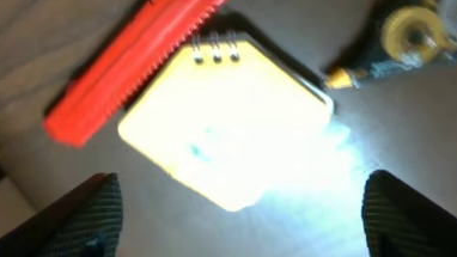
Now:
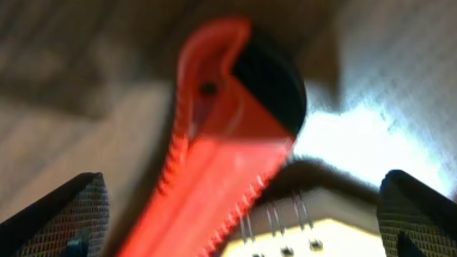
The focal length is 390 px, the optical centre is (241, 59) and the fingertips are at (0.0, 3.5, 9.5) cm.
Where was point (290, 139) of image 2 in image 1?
out of view
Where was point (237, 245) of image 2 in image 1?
[188, 49]
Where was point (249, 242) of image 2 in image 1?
[196, 49]
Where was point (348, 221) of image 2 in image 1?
[257, 48]
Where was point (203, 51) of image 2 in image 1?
out of view
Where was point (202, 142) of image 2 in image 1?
out of view
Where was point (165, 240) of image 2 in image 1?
[146, 34]
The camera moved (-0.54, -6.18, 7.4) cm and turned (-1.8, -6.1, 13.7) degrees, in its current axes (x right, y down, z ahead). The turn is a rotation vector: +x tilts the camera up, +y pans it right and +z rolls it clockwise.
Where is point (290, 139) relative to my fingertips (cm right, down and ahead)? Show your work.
Match in image 1: out of view, so can't triangulate
Estimated depth ≈ 10.1 cm
Right of the camera = (x - centre x) * depth / focal length = (290 - 241) * 10.1 / 390 = 1.3 cm
Down from the camera = (y - centre y) * depth / focal length = (139 - 59) * 10.1 / 390 = 2.1 cm
From the fingertips = (right, down, depth) - fingertips = (1.3, 2.1, 10.1) - (0.0, 3.5, 9.5) = (1.3, -1.4, 0.6) cm
Between the fingers? maybe
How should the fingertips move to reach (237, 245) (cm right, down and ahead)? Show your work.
Match in image 1: (188, 49)
Lens distortion: small
With the camera's turn undone = (188, 49) rotated by (1.8, 6.1, -13.7) degrees = (227, 45)
Disparity in y = 45 - 245 = -200 px
Pixels from centre = 45 - 59 = -14 px
Depth = (focal length * move down - pixels from centre * move ahead) / disparity = (390 * (-6.18) - (-14) * 7.4) / (-200) = (-2410.2 - (-103.6)) / (-200) = -2306.6 / (-200) = 11.5 cm
Right of the camera = (x - centre x) * depth / focal length = (237 - 241) * 11.5 / 390 = -0.1 cm
Down from the camera = (y - centre y) * depth / focal length = (245 - 59) * 11.5 / 390 = 5.5 cm
From the fingertips = (right, down, depth) - fingertips = (-0.1, 5.5, 11.5) - (0.0, 3.5, 9.5) = (-0.1, 2.0, 2.0) cm
Between the fingers? no
